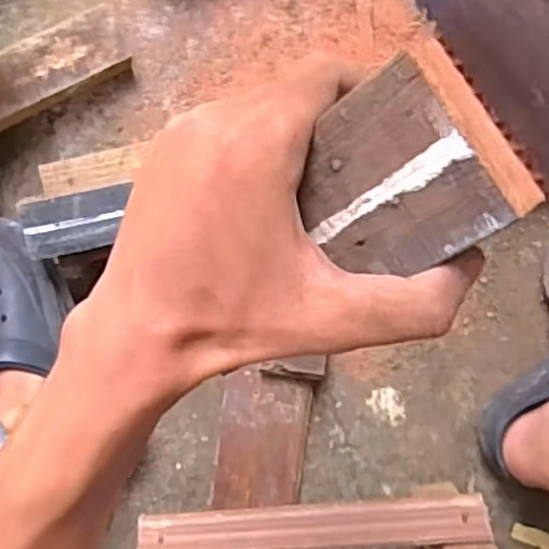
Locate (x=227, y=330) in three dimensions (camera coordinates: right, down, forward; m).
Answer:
(-0.017, 0.019, 0.241)

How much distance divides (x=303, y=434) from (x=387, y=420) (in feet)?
0.28

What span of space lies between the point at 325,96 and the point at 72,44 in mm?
518

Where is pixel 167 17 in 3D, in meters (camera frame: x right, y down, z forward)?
(-0.112, -0.266, 0.720)

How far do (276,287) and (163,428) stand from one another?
52.5 centimetres

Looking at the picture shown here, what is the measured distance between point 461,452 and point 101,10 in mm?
563

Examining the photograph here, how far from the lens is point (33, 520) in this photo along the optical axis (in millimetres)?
259

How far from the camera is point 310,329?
0.764 ft

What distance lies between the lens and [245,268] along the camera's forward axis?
0.23m

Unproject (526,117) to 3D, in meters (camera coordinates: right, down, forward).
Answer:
(0.072, -0.046, 0.212)

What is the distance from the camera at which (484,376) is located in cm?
72.7

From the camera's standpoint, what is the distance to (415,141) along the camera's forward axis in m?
0.22

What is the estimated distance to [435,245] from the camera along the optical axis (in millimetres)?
225

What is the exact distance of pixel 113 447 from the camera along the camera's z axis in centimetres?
25.4

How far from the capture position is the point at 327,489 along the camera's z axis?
2.341ft

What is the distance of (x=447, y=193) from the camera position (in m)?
0.22

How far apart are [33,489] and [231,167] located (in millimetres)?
140

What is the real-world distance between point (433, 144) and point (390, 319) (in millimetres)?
55
